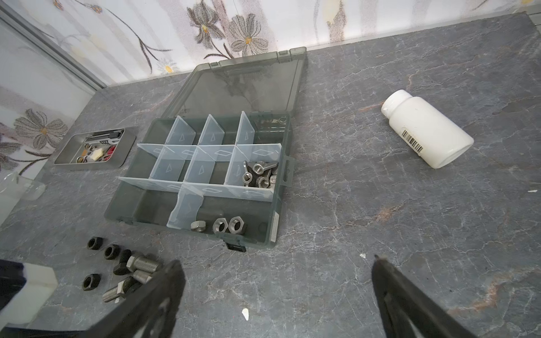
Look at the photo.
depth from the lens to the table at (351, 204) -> 0.264 meters.
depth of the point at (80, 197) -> 0.433 meters.
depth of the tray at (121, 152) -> 0.437 meters.
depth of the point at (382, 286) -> 0.090 meters.
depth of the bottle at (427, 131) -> 0.237 meters.
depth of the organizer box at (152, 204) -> 0.362 meters.
